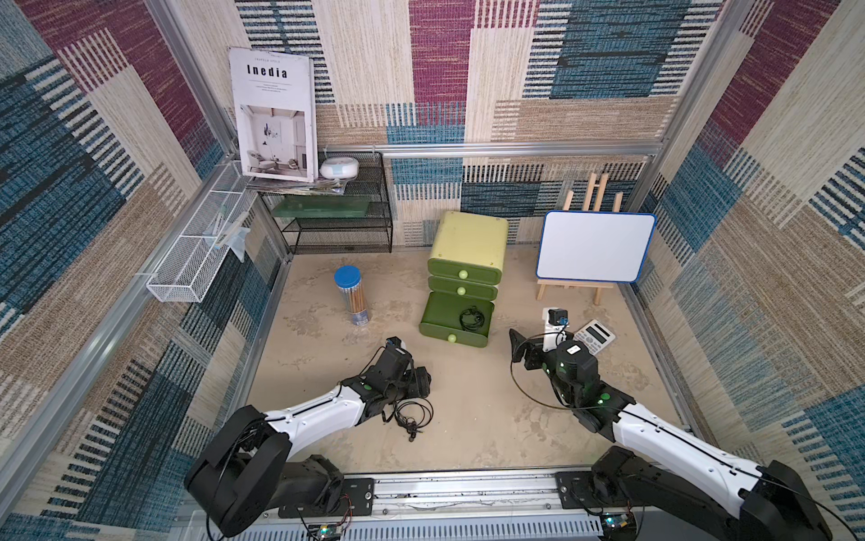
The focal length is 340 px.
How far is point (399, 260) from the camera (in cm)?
121.6
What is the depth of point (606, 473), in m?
0.657
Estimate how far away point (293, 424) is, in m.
0.483
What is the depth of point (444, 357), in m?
0.964
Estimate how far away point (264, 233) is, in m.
1.139
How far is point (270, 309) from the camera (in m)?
1.132
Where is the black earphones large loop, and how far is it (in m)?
(462, 315), 1.035 m
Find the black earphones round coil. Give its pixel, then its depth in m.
(471, 318), 1.033 m
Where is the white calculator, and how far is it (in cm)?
(596, 337), 98.3 cm
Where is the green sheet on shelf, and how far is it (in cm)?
(287, 208), 102.2 cm
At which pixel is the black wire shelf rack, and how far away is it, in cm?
(357, 220), 116.8 cm
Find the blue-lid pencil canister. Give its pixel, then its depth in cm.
(348, 278), 88.7 cm
